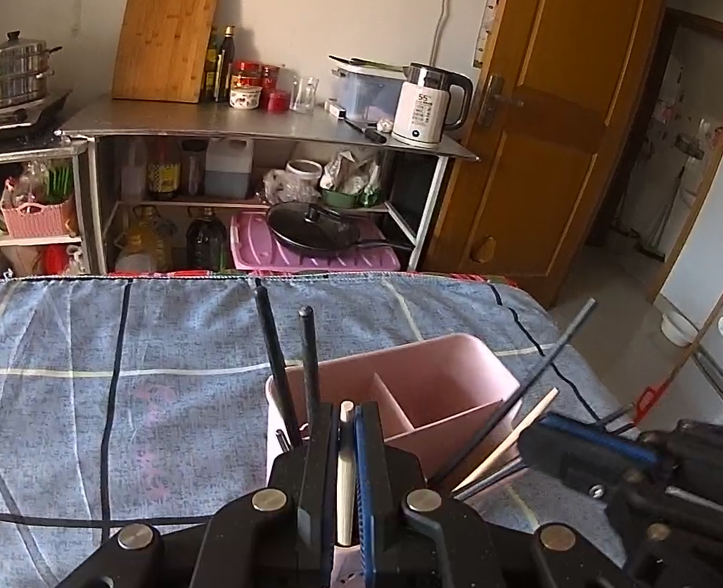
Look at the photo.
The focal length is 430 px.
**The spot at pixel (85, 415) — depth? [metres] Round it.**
0.31 m

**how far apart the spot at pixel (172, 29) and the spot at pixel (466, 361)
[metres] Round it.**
1.39 m

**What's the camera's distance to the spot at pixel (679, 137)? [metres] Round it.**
2.80 m

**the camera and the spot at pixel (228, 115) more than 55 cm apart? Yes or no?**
yes

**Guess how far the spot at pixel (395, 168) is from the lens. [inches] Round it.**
63 in

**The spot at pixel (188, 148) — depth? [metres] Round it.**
1.30 m

